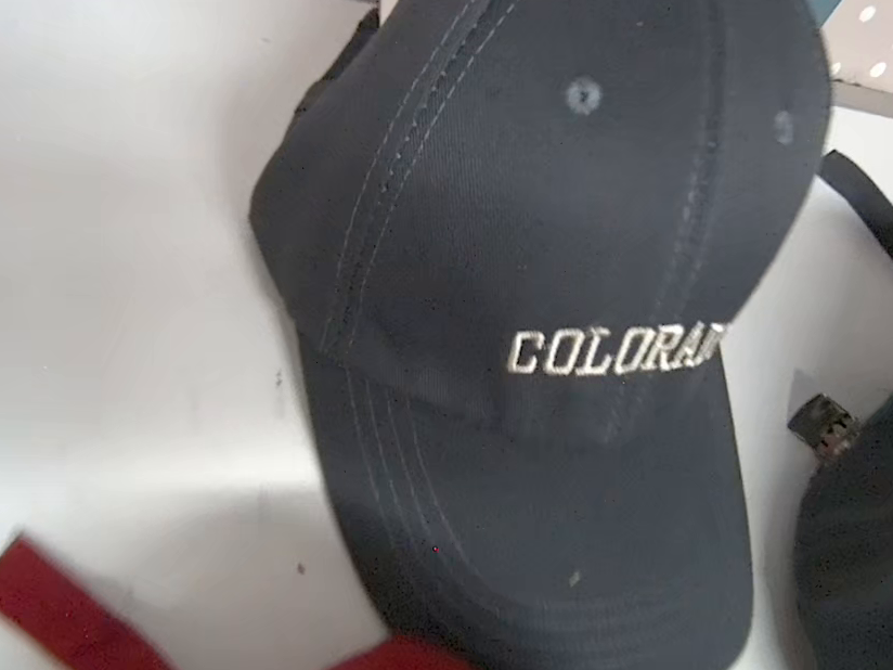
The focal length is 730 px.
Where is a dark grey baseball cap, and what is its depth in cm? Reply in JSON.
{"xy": [530, 191], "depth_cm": 17.7}
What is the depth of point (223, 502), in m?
0.213
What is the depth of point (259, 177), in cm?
22.7
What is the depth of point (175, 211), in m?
0.234
